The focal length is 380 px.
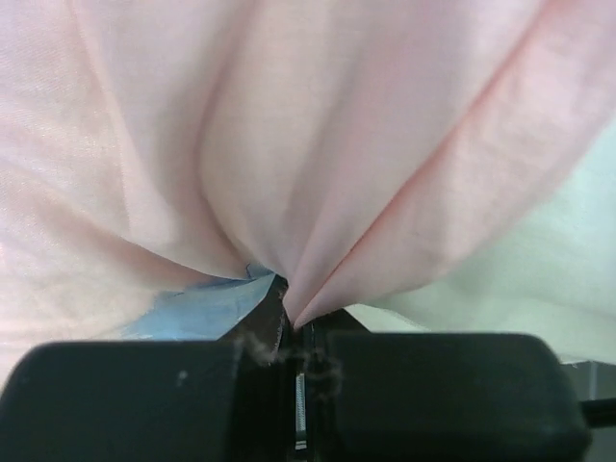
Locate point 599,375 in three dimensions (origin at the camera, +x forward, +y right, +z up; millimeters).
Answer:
(268, 208, -102)

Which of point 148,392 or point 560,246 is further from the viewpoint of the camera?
point 560,246

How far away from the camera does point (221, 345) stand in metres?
0.034

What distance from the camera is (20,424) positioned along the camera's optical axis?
29mm

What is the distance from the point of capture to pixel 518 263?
17.2 centimetres

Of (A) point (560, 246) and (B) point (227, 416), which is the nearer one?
(B) point (227, 416)

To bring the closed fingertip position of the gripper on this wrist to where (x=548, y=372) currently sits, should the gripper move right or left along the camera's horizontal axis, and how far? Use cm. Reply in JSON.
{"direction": "right", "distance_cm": 2.4}

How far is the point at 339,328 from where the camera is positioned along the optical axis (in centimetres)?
8.7

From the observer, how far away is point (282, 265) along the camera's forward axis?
142 millimetres

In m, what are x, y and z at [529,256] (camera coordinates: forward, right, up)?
(0.171, 0.101, -0.011)

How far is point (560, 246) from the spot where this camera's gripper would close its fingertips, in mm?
121

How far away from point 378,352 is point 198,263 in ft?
0.402

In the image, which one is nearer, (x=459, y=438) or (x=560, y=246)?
(x=459, y=438)

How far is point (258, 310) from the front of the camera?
0.099 m

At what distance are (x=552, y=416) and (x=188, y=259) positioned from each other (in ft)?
0.435

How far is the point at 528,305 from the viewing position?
178mm

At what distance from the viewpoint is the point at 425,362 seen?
0.033 m

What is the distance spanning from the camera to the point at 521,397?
0.102 feet

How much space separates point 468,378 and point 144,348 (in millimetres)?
28

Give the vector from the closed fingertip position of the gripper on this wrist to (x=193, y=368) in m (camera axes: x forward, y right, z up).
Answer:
(-0.117, -0.007, 0.007)

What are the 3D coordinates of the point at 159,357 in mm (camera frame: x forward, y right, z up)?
(33, -13, -11)
